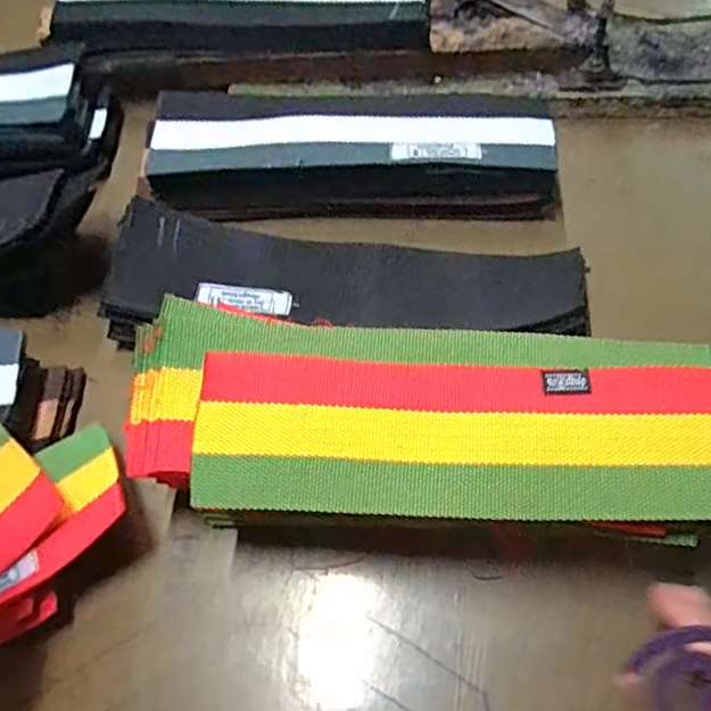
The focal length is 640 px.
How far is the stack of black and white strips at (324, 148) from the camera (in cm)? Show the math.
Edges: (145, 155), (557, 155)
True size ~ 29.2 cm
Size in the image = 557 - 145 = 412 px
Distance = focal length * true size / size in the image = 640 * 29.2 / 412 = 45.4 cm
